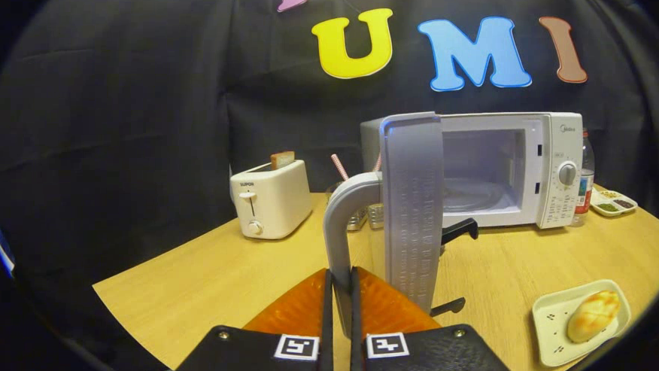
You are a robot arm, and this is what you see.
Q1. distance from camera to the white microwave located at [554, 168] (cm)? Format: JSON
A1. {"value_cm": 27.5}

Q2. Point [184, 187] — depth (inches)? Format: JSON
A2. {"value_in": 31.8}

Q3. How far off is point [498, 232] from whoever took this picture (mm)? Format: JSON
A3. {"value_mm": 372}

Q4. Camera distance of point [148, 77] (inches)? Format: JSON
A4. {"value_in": 23.9}

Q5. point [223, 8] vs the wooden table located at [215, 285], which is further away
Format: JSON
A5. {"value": "point [223, 8]"}

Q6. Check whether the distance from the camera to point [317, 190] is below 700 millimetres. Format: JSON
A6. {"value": false}

